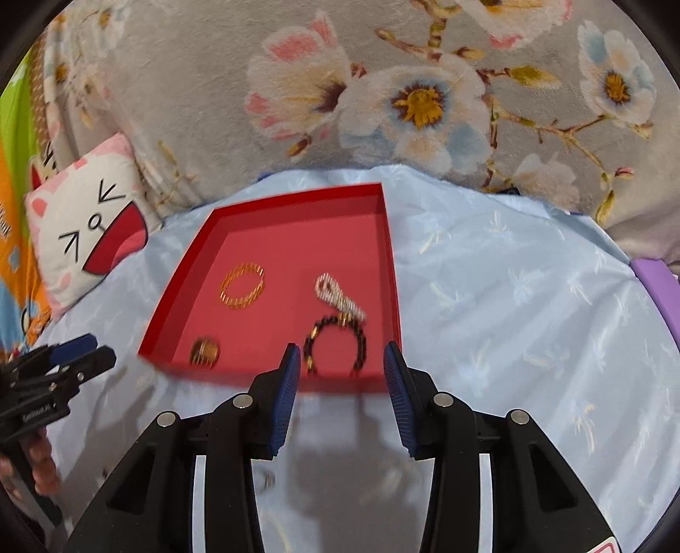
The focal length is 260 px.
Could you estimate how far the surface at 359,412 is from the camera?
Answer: It's 7.3 inches away.
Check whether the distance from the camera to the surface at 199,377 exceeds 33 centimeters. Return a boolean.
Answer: false
